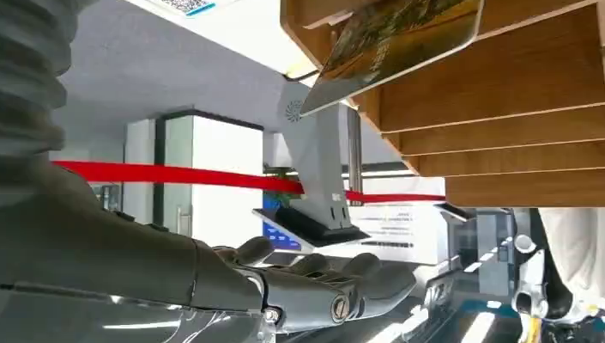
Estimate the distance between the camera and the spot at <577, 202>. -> 194 mm
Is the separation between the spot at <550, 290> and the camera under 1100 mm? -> Nope
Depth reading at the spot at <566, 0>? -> 107 mm
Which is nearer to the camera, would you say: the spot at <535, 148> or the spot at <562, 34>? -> The spot at <562, 34>
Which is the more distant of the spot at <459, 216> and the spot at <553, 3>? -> The spot at <459, 216>
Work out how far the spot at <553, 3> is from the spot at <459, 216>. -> 3271 mm
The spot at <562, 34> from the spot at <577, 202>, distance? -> 96 mm
